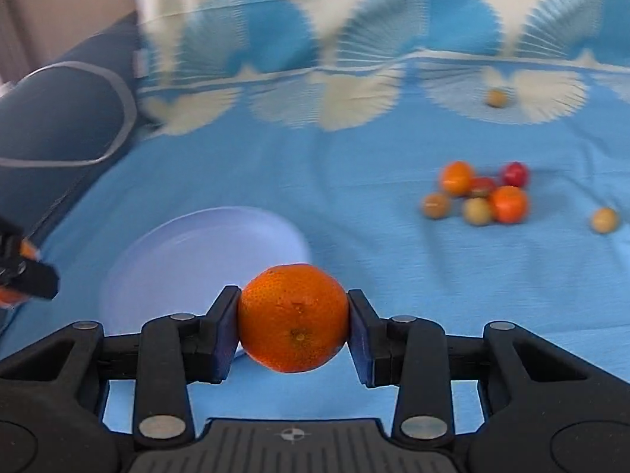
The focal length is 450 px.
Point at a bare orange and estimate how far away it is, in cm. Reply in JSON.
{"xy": [293, 309], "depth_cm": 11.8}
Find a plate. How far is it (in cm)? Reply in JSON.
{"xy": [178, 268], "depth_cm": 42.8}
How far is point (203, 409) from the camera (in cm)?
30.1
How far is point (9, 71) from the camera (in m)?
0.888
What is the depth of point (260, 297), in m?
0.122
